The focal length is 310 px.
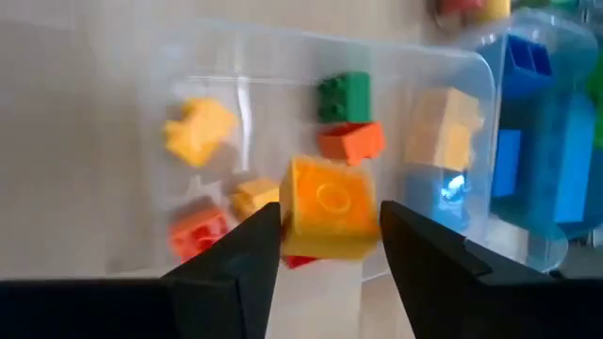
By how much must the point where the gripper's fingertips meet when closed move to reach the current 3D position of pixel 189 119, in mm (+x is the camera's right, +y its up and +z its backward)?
(-64, 43, -40)

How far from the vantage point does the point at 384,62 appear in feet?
0.62

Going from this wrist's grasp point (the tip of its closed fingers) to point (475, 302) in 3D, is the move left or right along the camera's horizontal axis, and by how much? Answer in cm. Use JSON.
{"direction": "right", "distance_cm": 2.3}

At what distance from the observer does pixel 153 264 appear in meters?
0.18

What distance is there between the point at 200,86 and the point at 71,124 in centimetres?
7.0

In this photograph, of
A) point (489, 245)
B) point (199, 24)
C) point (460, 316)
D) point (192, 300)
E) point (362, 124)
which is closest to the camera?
point (192, 300)

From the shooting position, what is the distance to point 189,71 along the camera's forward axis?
0.591ft

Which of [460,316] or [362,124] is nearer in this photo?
[460,316]

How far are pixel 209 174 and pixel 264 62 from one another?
7.6cm

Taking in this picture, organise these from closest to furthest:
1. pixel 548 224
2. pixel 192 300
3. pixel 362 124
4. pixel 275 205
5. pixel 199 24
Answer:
pixel 192 300 < pixel 275 205 < pixel 199 24 < pixel 362 124 < pixel 548 224

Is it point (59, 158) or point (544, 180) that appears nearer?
point (59, 158)

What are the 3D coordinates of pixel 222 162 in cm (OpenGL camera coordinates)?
(-4.9, 0.5, -19.7)

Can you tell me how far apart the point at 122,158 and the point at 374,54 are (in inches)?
5.92

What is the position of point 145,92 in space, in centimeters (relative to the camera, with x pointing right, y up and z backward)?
(-8.6, 4.3, -17.0)

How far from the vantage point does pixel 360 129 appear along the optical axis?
0.656 ft

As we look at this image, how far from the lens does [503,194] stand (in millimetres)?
300

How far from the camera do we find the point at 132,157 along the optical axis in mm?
171

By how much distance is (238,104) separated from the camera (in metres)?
0.20

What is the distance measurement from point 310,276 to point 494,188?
0.642 feet

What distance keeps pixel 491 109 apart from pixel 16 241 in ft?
0.91

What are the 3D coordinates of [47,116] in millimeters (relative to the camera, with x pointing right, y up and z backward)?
(-125, 27, -151)

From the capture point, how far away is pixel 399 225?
91mm

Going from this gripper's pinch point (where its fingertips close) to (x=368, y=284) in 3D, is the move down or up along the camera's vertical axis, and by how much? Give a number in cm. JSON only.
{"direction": "down", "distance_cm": 8.5}

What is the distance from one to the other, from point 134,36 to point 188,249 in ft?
0.39

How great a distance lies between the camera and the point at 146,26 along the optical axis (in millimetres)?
166

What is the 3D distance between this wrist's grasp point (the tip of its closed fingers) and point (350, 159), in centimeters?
9.7
